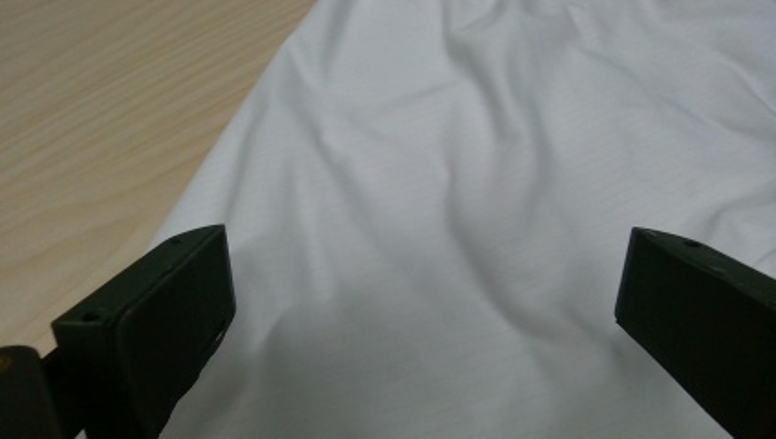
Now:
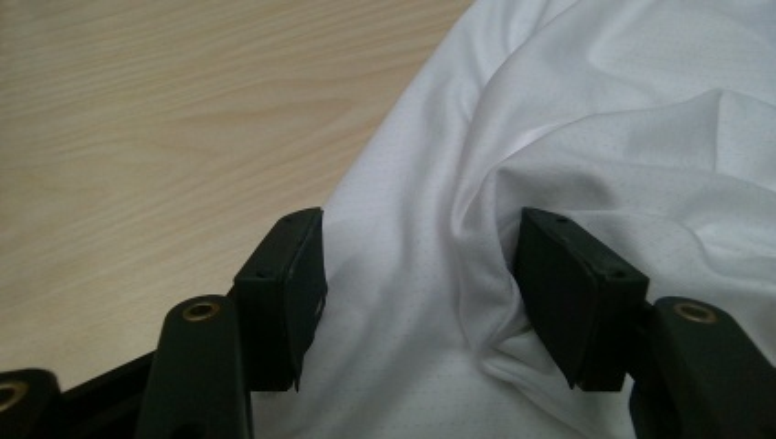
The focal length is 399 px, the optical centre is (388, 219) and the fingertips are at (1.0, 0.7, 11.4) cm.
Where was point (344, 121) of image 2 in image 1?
[131, 248]
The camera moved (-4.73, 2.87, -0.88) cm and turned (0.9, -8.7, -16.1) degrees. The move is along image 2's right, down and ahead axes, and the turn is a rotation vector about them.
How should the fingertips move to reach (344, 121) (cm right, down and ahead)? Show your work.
Match in image 1: (131, 248)
Lens distortion: small
Without the rotation = (131, 248) rotated by (-0.9, 8.7, 16.1) degrees = (210, 193)
Parallax in x = 210 - 344 = -134 px
Pixels from centre = 210 - 388 = -178 px
Depth = (focal length * move right - pixels from centre * move ahead) / parallax = (399 * (-4.73) - (-178) * (-0.88)) / (-134) = (-1887.27 - 156.64) / (-134) = -2043.91 / (-134) = 15.3 cm
Right of the camera = (x - centre x) * depth / focal length = (344 - 388) * 15.3 / 399 = -1.7 cm
Down from the camera = (y - centre y) * depth / focal length = (121 - 219) * 15.3 / 399 = -3.8 cm
Offset = (right, down, depth) - fingertips = (-1.7, -3.8, 15.3) - (1.0, 0.7, 11.4) = (-2.7, -4.5, 3.9) cm
If I closed now, would that point be between the fingertips? no
